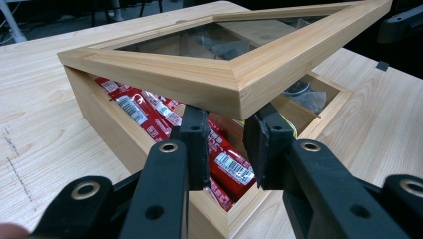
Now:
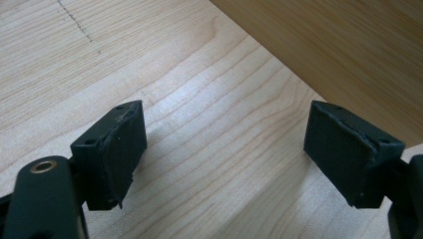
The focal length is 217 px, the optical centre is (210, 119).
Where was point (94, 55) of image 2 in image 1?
[30, 212]
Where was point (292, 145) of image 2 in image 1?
out of view
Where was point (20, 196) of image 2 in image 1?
on the gripper
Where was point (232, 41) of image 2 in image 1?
hidden
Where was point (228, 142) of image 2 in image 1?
out of view
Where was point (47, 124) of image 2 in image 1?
out of view
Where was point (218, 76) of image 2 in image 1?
hidden
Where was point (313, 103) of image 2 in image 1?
on the gripper
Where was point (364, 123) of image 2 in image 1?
on the gripper
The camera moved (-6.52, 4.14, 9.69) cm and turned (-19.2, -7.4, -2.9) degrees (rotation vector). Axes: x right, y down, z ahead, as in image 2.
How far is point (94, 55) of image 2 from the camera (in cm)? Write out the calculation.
Same point in image 1: (30, 212)
Lens distortion: small
Corrected for the turn = (30, 212) rotated by (19.2, 7.4, 2.9) degrees = (81, 123)
Disparity in y = 123 − 55 = 68 px
Pixels from centre = 123 − 119 = 4 px
Depth = (focal length × move down − pixels from centre × move ahead) / disparity = (217 × 4.14 − 4 × 9.69) / 68 = (898.38 − 38.76) / 68 = 859.62 / 68 = 12.6 cm
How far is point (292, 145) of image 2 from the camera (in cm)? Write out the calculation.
Same point in image 1: out of view, so can't triangulate
Depth ≈ 10.5 cm
